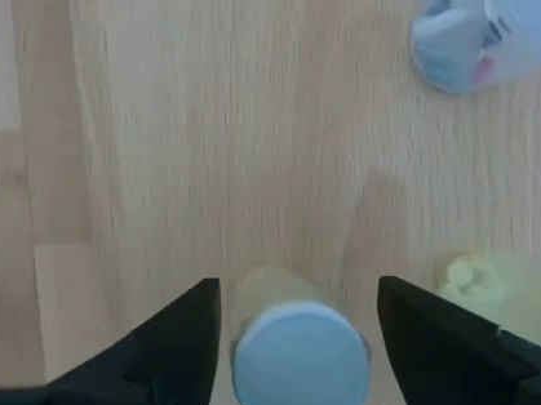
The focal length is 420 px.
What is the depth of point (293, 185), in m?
0.138
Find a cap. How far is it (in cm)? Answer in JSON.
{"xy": [302, 355], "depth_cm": 8.0}
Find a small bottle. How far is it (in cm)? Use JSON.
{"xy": [483, 40], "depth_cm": 11.0}
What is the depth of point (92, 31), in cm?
13.0
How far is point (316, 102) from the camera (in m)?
0.136
